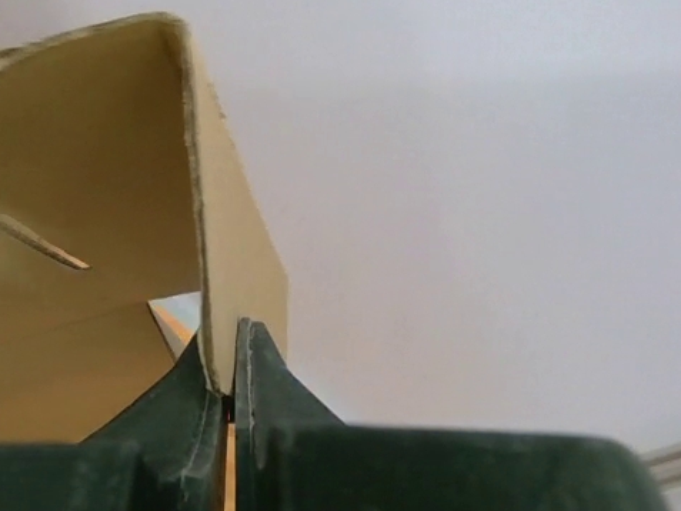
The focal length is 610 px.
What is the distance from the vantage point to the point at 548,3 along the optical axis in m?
0.506

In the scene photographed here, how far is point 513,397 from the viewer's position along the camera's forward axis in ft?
2.502

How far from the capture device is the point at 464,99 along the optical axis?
1.833ft

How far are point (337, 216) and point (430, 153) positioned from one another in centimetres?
11.8

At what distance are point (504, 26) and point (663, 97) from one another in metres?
0.135

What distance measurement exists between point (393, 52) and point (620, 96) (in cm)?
18.3

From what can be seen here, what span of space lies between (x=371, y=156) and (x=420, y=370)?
293mm

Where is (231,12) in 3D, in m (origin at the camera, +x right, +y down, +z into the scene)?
(-0.098, -0.220, 0.545)

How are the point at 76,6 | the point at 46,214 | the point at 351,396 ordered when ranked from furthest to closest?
the point at 351,396, the point at 76,6, the point at 46,214

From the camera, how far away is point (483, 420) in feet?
2.623

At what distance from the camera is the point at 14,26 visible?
23.39 inches

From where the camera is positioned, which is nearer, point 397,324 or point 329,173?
point 329,173

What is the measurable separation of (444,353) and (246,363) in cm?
65.9

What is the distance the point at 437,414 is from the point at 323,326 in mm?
192

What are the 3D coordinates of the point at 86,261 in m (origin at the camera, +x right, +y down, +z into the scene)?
(-0.081, 0.002, 0.186)

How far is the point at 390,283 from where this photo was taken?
69.7 cm

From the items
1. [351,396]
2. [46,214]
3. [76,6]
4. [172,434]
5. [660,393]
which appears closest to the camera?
[172,434]

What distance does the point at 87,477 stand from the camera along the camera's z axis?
3.1 cm

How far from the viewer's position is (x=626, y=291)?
0.640 meters

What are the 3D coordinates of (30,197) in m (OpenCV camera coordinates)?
(-0.085, -0.016, 0.157)

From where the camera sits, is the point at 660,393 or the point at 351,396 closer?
the point at 660,393

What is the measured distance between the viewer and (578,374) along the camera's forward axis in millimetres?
718

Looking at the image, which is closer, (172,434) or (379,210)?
(172,434)
